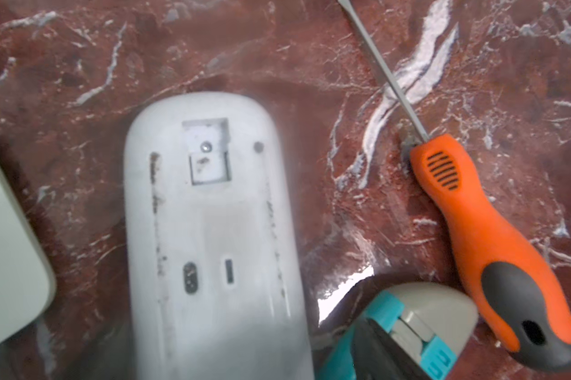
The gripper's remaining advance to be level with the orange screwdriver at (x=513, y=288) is 1.1 centimeters.
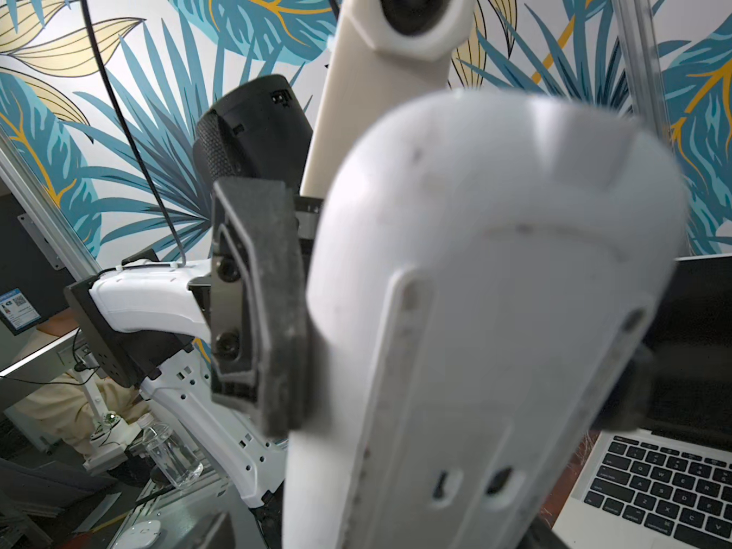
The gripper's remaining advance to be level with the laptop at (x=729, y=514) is 17.1 centimeters.
